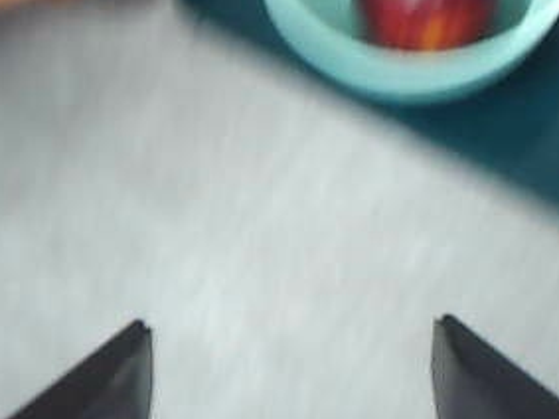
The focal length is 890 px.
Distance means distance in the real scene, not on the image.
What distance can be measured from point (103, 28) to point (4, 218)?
0.321ft

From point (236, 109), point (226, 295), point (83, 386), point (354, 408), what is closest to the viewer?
point (83, 386)

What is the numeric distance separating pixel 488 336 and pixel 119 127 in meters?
0.180

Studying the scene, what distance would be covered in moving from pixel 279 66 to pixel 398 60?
3.02 inches

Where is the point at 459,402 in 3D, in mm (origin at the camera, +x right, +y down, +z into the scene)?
(21, 22, 106)

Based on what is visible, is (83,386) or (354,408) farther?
(354,408)

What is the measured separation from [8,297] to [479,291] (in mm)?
193

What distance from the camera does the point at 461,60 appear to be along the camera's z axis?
317 mm

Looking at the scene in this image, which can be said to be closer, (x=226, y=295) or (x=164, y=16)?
(x=226, y=295)

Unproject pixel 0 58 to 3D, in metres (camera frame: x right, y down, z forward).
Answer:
(-0.131, -0.071, 0.418)

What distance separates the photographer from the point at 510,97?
0.357 meters

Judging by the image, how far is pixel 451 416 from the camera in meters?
0.111

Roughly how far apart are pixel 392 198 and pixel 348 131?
3.5 cm

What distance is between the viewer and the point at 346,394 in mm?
338

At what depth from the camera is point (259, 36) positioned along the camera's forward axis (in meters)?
0.390

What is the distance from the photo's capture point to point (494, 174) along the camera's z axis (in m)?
0.347

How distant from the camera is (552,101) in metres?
0.353

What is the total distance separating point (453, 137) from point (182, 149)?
4.54 inches

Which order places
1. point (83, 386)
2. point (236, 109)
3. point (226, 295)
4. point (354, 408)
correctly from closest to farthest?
point (83, 386) → point (354, 408) → point (226, 295) → point (236, 109)

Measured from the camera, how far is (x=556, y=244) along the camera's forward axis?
13.33 inches

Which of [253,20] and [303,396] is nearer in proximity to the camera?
[303,396]

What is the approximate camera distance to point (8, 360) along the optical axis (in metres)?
0.371

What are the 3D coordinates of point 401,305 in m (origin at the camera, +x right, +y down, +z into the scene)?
(0.047, 0.036, 0.344)
